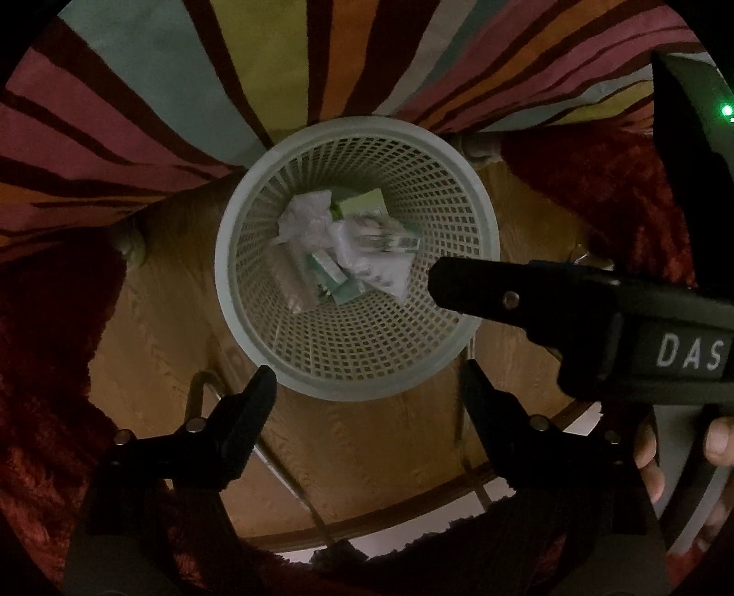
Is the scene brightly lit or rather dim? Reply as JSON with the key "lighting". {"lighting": "dim"}
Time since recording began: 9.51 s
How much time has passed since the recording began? 9.51 s
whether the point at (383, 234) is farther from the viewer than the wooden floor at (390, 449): no
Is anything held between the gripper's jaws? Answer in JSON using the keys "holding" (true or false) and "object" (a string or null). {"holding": false, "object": null}
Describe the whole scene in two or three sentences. A pale, round plastic basket with a lattice of holes stands on a wood-patterned surface, with some crumpled clear and green packaging inside it. Colourful striped fabric lies along the top of the view, and shaggy dark red material is at the sides. Black gripper parts and a person's fingers are visible in front.
